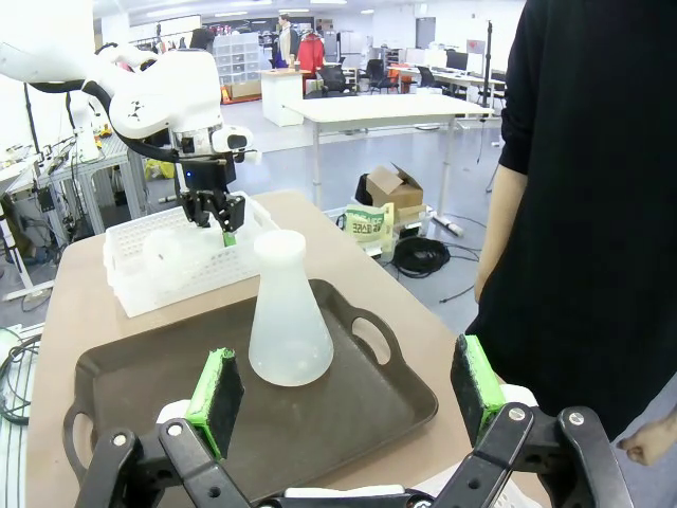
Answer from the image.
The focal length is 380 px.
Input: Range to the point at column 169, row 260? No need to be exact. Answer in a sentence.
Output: From the viewpoint of this photo, the point at column 169, row 260 is 22 in away.
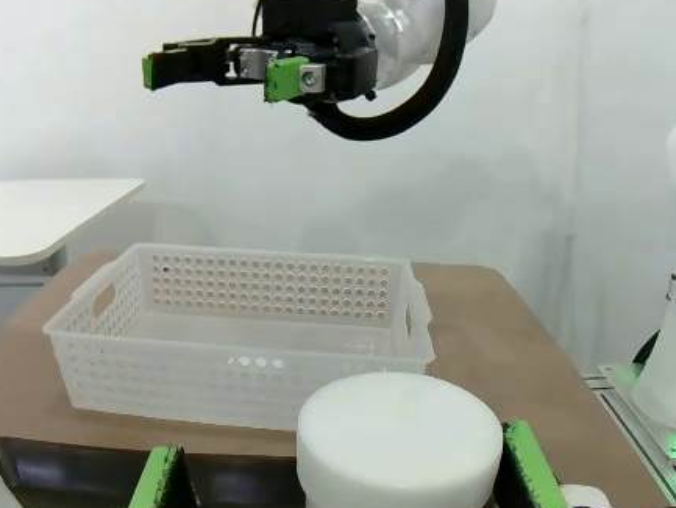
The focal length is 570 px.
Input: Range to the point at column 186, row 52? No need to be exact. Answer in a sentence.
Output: From the viewpoint of this photo, the point at column 186, row 52 is 14 in away.
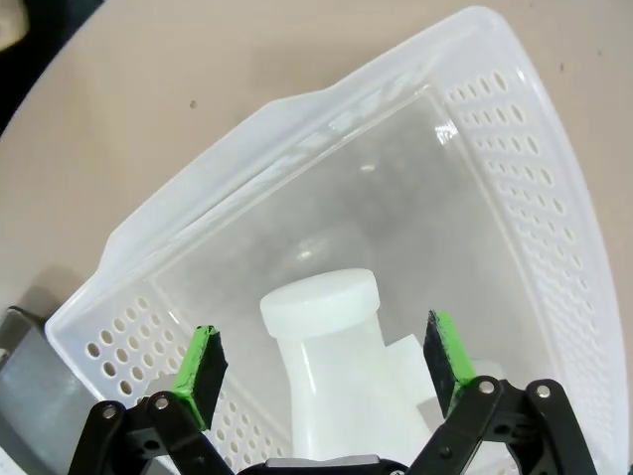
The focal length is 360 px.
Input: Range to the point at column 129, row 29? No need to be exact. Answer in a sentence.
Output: From the viewpoint of this photo, the point at column 129, row 29 is 6 in away.
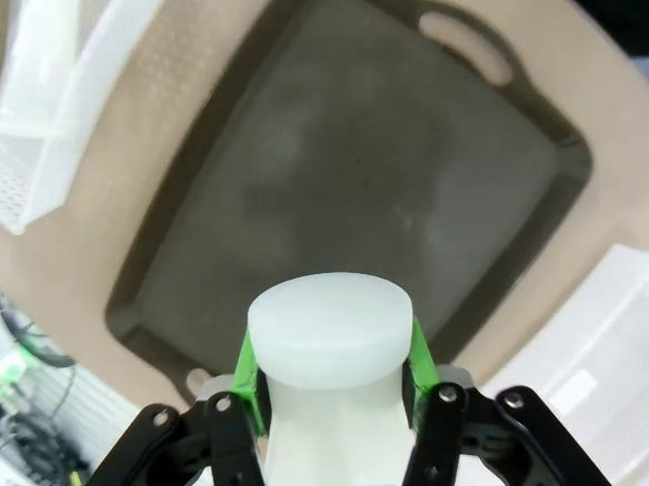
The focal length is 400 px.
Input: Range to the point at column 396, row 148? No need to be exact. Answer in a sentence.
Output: From the viewpoint of this photo, the point at column 396, row 148 is 12 in away.
